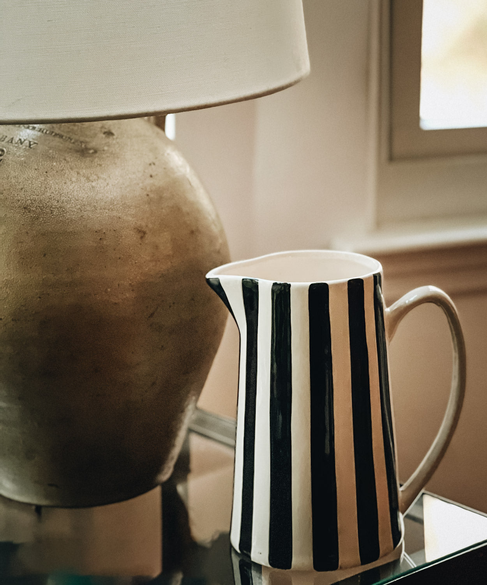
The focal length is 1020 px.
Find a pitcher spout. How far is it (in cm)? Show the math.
Location: (219, 292)
Opposite edges: (210, 277), (236, 320)
Span in the image = sqrt((236 - 210)**2 + (320 - 277)**2) = 50 px
Real span ~ 3.3 cm
Distance from the camera = focal length * real span / span in the image = 1020 * 3.3 / 50 = 67.3 cm
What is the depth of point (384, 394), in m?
0.676
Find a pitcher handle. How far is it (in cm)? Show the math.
Location: (455, 389)
Opposite edges: (404, 512), (434, 288)
Span in the image = sqrt((434 - 404)**2 + (512 - 288)**2) = 226 px
Real span ~ 15.9 cm
Distance from the camera = focal length * real span / span in the image = 1020 * 15.9 / 226 = 71.8 cm
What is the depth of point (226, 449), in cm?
89.4
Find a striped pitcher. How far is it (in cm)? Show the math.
Location: (321, 409)
Opposite edges: (316, 250), (328, 568)
Span in the image = sqrt((328 - 316)**2 + (568 - 250)**2) = 318 px
Real span ~ 20.5 cm
Distance from the camera = focal length * real span / span in the image = 1020 * 20.5 / 318 = 65.8 cm
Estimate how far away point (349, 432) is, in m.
0.656
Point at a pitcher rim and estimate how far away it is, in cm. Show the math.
Location: (298, 252)
Opposite edges: (205, 275), (380, 265)
Span in the image = sqrt((380 - 205)**2 + (275 - 265)**2) = 175 px
Real span ~ 12.1 cm
Distance from the camera = focal length * real span / span in the image = 1020 * 12.1 / 175 = 70.5 cm
